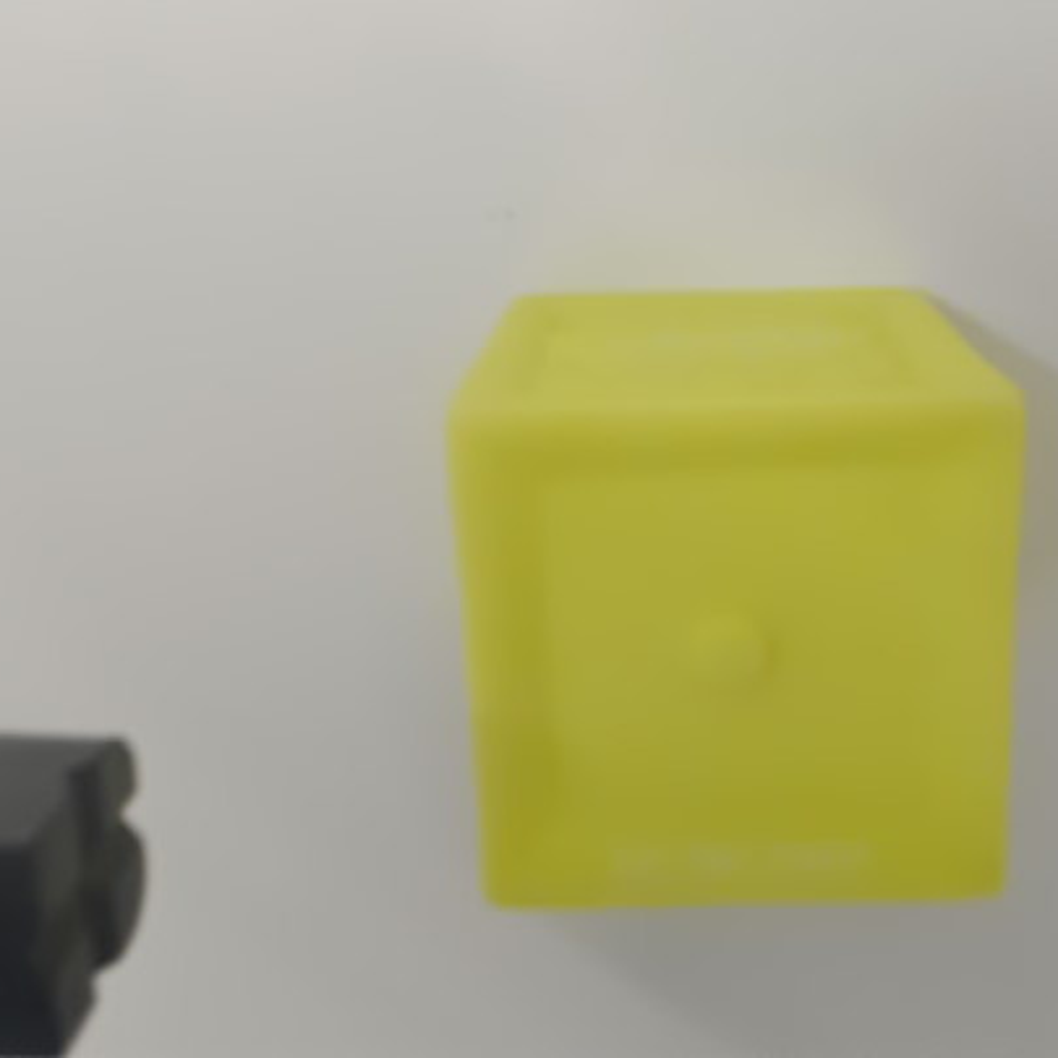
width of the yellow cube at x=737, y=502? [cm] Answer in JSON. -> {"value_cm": 5.6}
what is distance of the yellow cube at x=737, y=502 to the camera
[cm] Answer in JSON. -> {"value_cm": 13.1}
